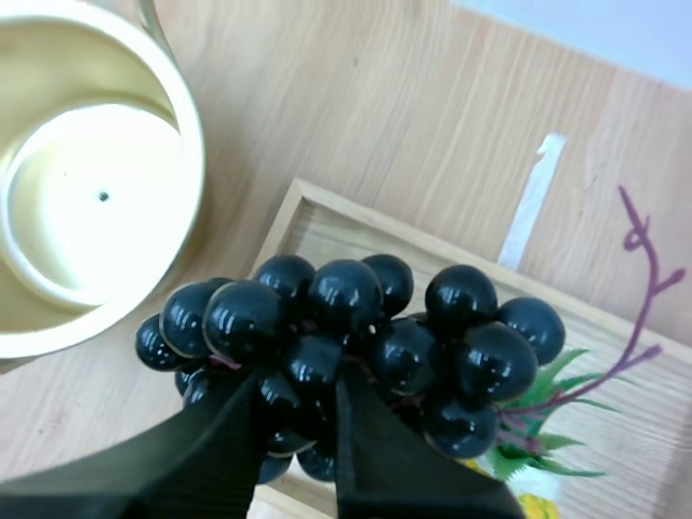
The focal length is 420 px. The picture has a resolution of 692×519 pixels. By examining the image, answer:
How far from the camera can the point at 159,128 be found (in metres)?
0.26

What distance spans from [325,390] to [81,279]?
0.21 metres

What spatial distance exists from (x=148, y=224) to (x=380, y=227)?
0.14 metres

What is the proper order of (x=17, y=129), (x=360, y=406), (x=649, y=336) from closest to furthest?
(x=360, y=406) < (x=649, y=336) < (x=17, y=129)

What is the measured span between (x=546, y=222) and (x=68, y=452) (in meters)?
0.31

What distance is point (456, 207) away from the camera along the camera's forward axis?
0.823 ft

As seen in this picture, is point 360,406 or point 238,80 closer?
point 360,406

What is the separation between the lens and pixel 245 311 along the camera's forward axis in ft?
0.35

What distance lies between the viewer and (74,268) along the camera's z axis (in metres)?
0.25

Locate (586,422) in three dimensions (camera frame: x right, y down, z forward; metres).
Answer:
(0.131, 0.087, 0.229)

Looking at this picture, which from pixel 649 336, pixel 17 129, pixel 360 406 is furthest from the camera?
pixel 17 129

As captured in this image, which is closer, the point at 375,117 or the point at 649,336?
the point at 649,336

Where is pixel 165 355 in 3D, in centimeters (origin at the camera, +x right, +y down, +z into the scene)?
(-5.5, 2.7, 12.5)

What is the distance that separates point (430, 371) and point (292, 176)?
17.3cm

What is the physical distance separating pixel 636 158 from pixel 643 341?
11.2 cm

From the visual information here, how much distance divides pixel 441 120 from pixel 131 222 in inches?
7.80

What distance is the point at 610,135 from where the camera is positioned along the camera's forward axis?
253 mm

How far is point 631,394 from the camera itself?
22.9cm

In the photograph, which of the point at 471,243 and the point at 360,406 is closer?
the point at 360,406

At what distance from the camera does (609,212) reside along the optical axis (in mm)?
249

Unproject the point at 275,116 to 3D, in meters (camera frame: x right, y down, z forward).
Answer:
(-0.046, -0.092, 0.259)

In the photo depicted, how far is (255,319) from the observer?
10.6 centimetres

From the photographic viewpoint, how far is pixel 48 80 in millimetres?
232
